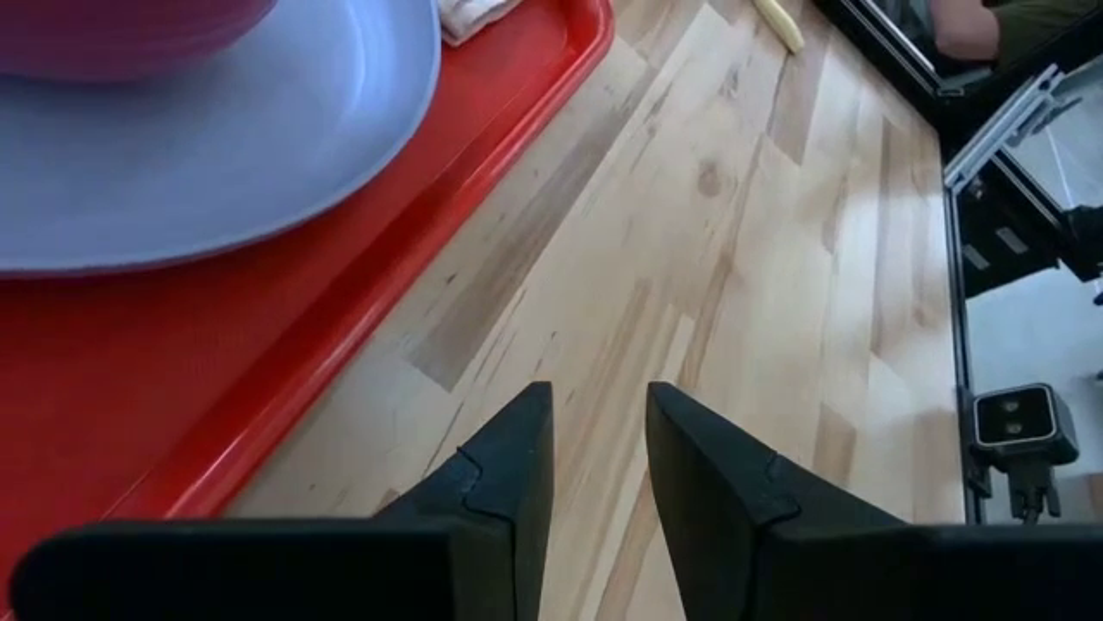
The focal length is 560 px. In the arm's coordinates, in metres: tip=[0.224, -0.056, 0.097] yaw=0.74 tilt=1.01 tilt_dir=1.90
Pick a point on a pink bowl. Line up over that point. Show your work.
Pink bowl: at (71, 40)
Going straight down, the gripper lands at: (418, 509)
Gap right in the picture: about -0.118 m
Gap up in the picture: about 0.081 m
Picture right, in the arm's axes = (cos(yaw), sin(yaw)) = (cos(0.74), sin(0.74)) = (0.738, 0.674)
Picture up, in the arm's axes = (-sin(yaw), cos(yaw)) = (-0.674, 0.738)
Move = gap right * picture right + gap up * picture up = -0.118 * (0.738, 0.674) + 0.081 * (-0.674, 0.738) = (-0.142, -0.020) m
Target = tip + move = (0.224, -0.056) + (-0.142, -0.020) = (0.082, -0.076) m
Length of the move = sqrt((-0.142)^2 + (-0.020)^2) = 0.143 m
Already lined up (within 0.02 m)? 0.143 >= 0.02, so no
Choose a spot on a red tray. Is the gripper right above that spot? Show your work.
Red tray: at (169, 363)
Going straight down, the gripper lands at: (418, 509)
Gap right in the picture: about -0.081 m
Gap up in the picture: about 0.032 m
Picture right, in the arm's axes = (cos(yaw), sin(yaw)) = (cos(0.74), sin(0.74)) = (0.738, 0.674)
Picture up, in the arm's axes = (-sin(yaw), cos(yaw)) = (-0.674, 0.738)
Move = gap right * picture right + gap up * picture up = -0.081 * (0.738, 0.674) + 0.032 * (-0.674, 0.738) = (-0.081, -0.031) m
Target = tip + move = (0.224, -0.056) + (-0.081, -0.031) = (0.143, -0.087) m
Length of the move = sqrt((-0.081)^2 + (-0.031)^2) = 0.087 m
Lined up (within 0.02 m)? 0.087 >= 0.02, so no
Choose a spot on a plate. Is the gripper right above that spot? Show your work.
Plate: at (162, 169)
Going straight down, the gripper lands at: (418, 509)
Gap right in the picture: about -0.103 m
Gap up in the picture: about 0.094 m
Picture right, in the arm's axes = (cos(yaw), sin(yaw)) = (cos(0.74), sin(0.74)) = (0.738, 0.674)
Picture up, in the arm's axes = (-sin(yaw), cos(yaw)) = (-0.674, 0.738)
Move = gap right * picture right + gap up * picture up = -0.103 * (0.738, 0.674) + 0.094 * (-0.674, 0.738) = (-0.139, 0.000) m
Target = tip + move = (0.224, -0.056) + (-0.139, 0.000) = (0.085, -0.056) m
Length of the move = sqrt((-0.139)^2 + 0.000^2) = 0.139 m
Lined up (within 0.02 m)? 0.139 >= 0.02, so no
